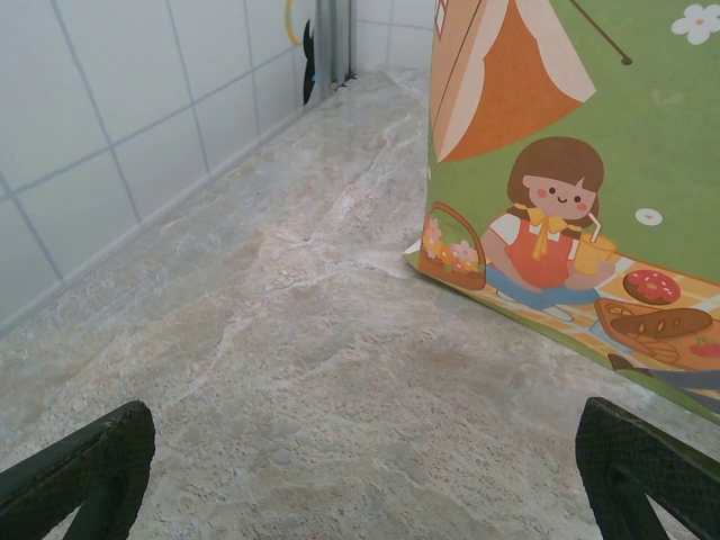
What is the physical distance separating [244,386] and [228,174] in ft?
0.594

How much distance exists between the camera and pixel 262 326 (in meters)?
0.204

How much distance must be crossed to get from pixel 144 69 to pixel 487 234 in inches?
10.61

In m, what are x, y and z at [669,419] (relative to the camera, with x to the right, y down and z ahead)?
(0.121, 0.057, 0.170)

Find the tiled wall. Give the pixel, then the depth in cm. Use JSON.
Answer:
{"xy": [101, 146], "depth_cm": 28.8}

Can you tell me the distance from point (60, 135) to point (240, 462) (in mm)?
228

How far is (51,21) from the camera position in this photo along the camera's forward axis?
23.9 cm

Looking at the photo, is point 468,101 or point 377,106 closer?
point 468,101

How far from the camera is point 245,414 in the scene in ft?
0.558

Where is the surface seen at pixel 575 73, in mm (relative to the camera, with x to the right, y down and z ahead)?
(59, -54, 118)

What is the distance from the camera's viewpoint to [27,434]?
0.163 metres

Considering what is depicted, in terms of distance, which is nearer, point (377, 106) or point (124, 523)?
point (124, 523)

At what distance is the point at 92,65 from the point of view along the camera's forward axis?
0.876ft

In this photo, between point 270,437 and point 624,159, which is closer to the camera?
point 624,159

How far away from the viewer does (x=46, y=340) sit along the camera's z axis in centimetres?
19.7

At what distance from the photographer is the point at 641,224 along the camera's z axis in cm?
12.8

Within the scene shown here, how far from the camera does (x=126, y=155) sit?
30.8 centimetres

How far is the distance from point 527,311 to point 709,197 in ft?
0.275
